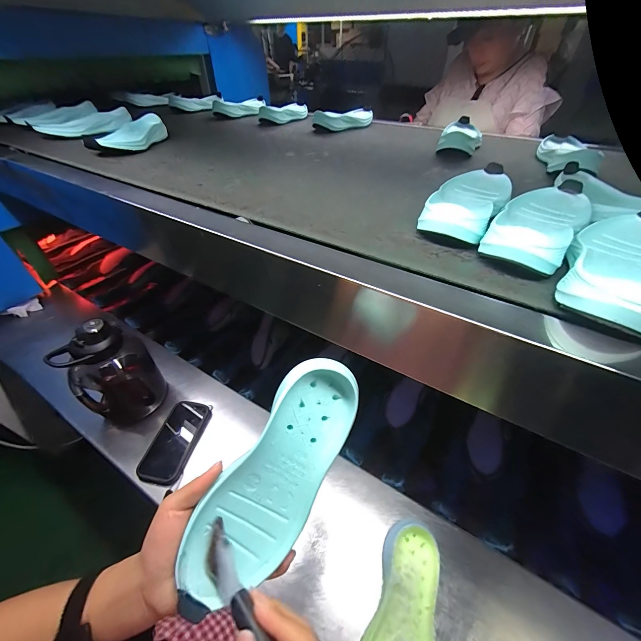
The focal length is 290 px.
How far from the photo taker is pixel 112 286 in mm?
1055

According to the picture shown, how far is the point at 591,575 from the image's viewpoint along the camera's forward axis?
47.4 cm

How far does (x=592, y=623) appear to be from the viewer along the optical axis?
0.405 meters

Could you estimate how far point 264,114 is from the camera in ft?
2.657

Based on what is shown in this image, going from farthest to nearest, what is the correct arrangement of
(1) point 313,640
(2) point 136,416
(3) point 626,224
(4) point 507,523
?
(2) point 136,416, (4) point 507,523, (3) point 626,224, (1) point 313,640

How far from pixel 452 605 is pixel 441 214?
0.531 meters

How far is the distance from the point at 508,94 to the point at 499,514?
1.197 metres

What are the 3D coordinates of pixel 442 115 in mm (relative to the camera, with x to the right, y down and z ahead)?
(462, -776, 1100)

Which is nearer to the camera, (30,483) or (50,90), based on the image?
(50,90)

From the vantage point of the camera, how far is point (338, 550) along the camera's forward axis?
64.0 centimetres

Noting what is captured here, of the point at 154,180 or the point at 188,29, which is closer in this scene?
the point at 154,180

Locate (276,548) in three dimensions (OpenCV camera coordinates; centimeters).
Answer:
(-3.8, 19.8, 25.1)

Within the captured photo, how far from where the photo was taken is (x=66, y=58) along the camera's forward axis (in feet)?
2.464

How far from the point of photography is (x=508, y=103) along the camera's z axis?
93.5 centimetres

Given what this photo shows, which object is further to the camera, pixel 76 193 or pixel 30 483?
pixel 30 483

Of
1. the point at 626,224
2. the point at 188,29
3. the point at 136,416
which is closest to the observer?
the point at 626,224

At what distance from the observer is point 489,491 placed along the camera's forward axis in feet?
1.897

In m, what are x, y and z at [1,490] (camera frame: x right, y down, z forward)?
(-1.485, 0.790, 1.350)

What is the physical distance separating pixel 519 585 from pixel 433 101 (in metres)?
1.439

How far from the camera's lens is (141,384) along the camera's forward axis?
26.09 inches

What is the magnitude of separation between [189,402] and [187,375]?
0.089 metres

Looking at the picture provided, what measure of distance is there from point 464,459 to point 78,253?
5.205 feet

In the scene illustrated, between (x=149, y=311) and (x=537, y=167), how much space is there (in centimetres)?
113.6
